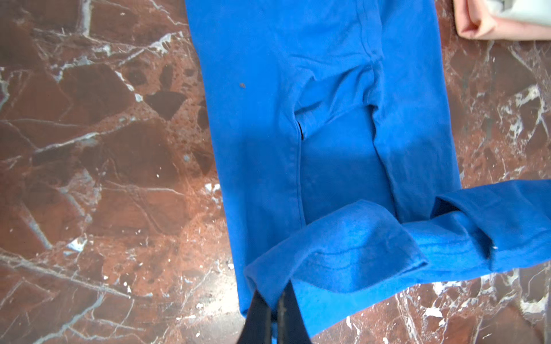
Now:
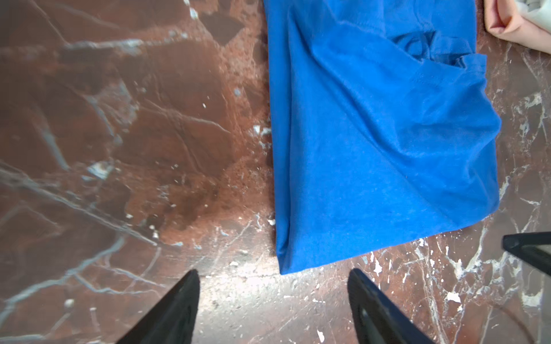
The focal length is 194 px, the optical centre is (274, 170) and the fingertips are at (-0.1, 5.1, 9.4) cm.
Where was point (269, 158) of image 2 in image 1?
[223, 211]
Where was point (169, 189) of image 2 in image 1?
[136, 251]
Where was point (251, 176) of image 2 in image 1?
[208, 229]
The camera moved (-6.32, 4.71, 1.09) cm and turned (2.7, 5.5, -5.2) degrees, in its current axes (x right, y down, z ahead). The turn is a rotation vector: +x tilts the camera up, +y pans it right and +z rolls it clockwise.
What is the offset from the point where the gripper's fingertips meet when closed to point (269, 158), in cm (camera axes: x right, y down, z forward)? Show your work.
Same point in image 1: (223, 211)
Lens distortion: small
Corrected for the turn = (223, 211) rotated by (-2.7, -5.5, 5.2) degrees = (198, 216)
Disparity in x = 198 - 269 = -71 px
Pixels from centre = 198 - 274 = -76 px
Depth = (focal length × move right - pixels from centre × move ahead) / disparity = (194 × (-6.32) - (-76) × 1.09) / (-71) = (-1226.08 - (-82.84)) / (-71) = -1143.24 / (-71) = 16.1 cm
Right of the camera = (x - centre x) × depth / focal length = (269 - 274) × 16.1 / 194 = -0.4 cm
Down from the camera = (y - centre y) × depth / focal length = (158 - 170) × 16.1 / 194 = -1.0 cm
From the fingertips = (right, down, depth) - fingertips = (-0.4, -1.0, 16.1) - (-0.1, 5.1, 9.4) = (-0.3, -6.1, 6.7) cm
Would closing now pinch that exact spot? no
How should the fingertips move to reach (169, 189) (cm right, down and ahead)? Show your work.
Same point in image 1: (136, 251)
Lens distortion: small
Corrected for the turn = (136, 251) rotated by (-2.7, -5.5, 5.2) degrees = (94, 254)
Disparity in x = 94 - 169 = -75 px
Pixels from centre = 94 - 274 = -180 px
Depth = (focal length × move right - pixels from centre × move ahead) / disparity = (194 × (-6.32) - (-180) × 1.09) / (-75) = (-1226.08 - (-196.2)) / (-75) = -1029.88 / (-75) = 13.7 cm
Right of the camera = (x - centre x) × depth / focal length = (169 - 274) × 13.7 / 194 = -7.4 cm
Down from the camera = (y - centre y) × depth / focal length = (189 - 170) × 13.7 / 194 = 1.3 cm
From the fingertips = (right, down, depth) - fingertips = (-7.4, 1.3, 13.7) - (-0.1, 5.1, 9.4) = (-7.3, -3.8, 4.3) cm
Would closing now pinch that exact spot? no
